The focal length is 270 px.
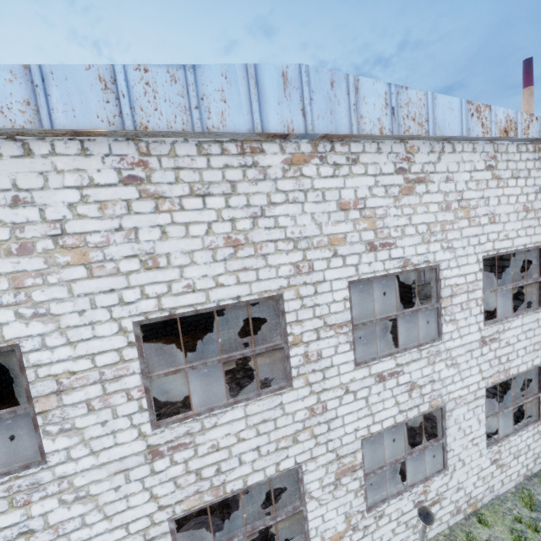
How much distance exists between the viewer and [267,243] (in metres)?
5.49

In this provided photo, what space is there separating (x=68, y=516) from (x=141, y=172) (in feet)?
19.8

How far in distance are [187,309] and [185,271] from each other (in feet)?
2.34

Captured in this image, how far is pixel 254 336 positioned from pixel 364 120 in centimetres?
958

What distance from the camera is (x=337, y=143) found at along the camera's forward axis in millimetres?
5852

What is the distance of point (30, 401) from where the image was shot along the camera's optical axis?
438 centimetres

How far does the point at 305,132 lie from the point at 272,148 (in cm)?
70

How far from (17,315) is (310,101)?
627 cm

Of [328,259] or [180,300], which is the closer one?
[180,300]

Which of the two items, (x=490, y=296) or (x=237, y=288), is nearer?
(x=237, y=288)

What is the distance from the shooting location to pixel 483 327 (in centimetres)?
790

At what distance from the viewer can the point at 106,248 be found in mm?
4547

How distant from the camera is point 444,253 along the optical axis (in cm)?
715

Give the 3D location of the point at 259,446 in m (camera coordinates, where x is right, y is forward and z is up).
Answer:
(-0.23, 5.78, -3.76)

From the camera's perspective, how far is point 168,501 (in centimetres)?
521

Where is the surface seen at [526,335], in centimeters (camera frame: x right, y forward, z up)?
(815, 862, -206)

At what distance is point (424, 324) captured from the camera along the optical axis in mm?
11547

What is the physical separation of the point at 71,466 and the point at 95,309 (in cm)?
271

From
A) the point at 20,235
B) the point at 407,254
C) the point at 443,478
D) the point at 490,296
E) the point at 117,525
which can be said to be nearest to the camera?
the point at 20,235

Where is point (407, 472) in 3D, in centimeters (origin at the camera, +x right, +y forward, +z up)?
(479, 950, -711)

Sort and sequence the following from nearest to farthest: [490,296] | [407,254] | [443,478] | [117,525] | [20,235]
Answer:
[20,235]
[117,525]
[407,254]
[443,478]
[490,296]

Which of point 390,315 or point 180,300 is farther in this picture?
point 390,315

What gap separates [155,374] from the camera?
5.02 m
